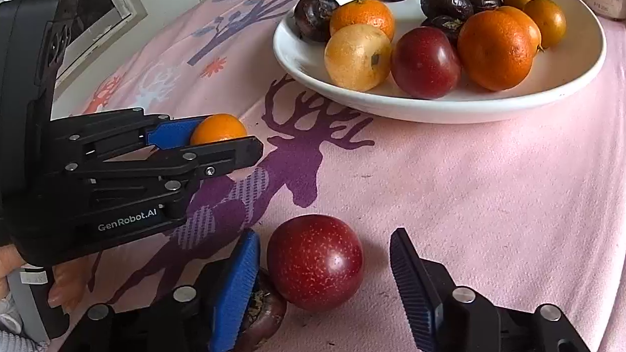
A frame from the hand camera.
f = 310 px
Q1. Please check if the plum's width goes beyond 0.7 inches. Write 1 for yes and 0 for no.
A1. 1

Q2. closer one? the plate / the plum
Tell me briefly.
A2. It looks like the plum is nearer.

